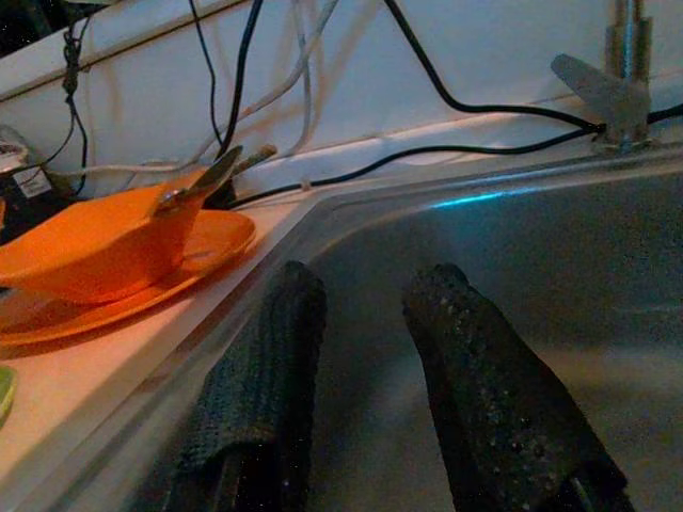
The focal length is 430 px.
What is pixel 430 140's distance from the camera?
16.06 inches

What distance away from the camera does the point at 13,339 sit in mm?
287

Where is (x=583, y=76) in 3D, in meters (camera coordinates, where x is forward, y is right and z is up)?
(0.282, 0.162, 0.117)

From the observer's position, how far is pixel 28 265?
348 millimetres

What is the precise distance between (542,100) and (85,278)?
0.381 meters

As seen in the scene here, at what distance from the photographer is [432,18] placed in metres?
0.353

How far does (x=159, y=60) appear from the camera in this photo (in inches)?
18.01

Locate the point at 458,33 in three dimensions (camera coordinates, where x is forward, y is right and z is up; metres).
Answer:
(0.353, 0.098, 0.182)

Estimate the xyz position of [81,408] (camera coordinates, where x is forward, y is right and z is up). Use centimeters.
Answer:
(21.8, -13.4, -8.1)

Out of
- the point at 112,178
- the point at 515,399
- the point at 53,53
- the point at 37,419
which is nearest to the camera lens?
the point at 515,399

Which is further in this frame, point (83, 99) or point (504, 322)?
point (83, 99)

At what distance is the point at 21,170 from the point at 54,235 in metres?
0.246

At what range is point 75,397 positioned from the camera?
9.03 inches

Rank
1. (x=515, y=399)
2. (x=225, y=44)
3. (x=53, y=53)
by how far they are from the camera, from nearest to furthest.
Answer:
(x=515, y=399), (x=225, y=44), (x=53, y=53)

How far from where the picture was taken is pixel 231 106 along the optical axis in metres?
0.450

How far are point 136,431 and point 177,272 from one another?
0.170 metres

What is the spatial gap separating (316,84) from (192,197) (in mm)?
197

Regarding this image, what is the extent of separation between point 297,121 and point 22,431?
13.54 inches

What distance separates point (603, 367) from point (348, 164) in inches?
11.69

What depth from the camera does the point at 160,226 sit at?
0.962 ft

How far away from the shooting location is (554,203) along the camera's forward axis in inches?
12.24

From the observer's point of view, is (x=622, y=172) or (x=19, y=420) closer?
(x=19, y=420)

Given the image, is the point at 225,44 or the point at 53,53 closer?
the point at 225,44
